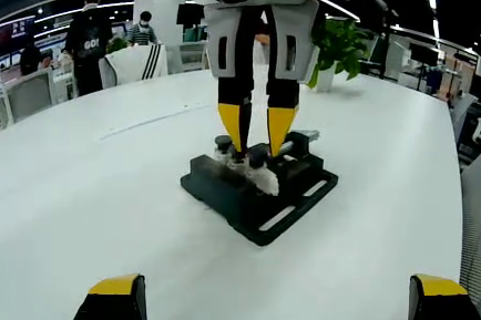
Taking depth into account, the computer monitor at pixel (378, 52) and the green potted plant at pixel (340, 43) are 1412 mm apart.
